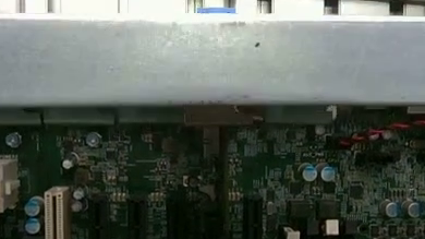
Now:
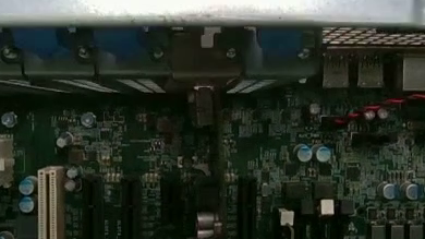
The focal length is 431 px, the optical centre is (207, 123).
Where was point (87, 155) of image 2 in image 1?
[93, 175]
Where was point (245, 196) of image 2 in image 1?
[251, 216]
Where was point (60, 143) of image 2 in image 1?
[66, 165]
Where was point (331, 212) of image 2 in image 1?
[336, 232]
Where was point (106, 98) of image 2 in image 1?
hidden
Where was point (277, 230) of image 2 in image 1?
out of view
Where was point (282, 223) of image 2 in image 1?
out of view
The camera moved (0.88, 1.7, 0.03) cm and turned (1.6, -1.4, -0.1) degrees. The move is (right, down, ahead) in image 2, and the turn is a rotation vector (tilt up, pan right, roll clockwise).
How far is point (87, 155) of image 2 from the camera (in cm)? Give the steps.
Match in image 1: (93, 175)
Lens distortion: small
Without the rotation = (93, 175) rotated by (-1.6, 1.4, 0.1) degrees = (104, 187)
Parallax in y = 187 - 155 = 32 px
Pixels from centre = 187 - 123 = 64 px
Depth = (focal length × move down - pixels from centre × move ahead) / parallax = (431 × 1.7 - 64 × 0.03) / 32 = (732.7 - 1.92) / 32 = 730.78 / 32 = 22.8 cm
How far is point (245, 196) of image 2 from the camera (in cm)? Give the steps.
Match in image 1: (251, 216)
Lens distortion: small
Without the rotation = (251, 216) rotated by (-1.6, 1.4, 0.1) degrees = (262, 229)
Parallax in y = 229 - 196 = 33 px
Pixels from centre = 229 - 123 = 106 px
Depth = (focal length × move down - pixels from centre × move ahead) / parallax = (431 × 1.7 - 106 × 0.03) / 33 = (732.7 - 3.18) / 33 = 729.52 / 33 = 22.1 cm
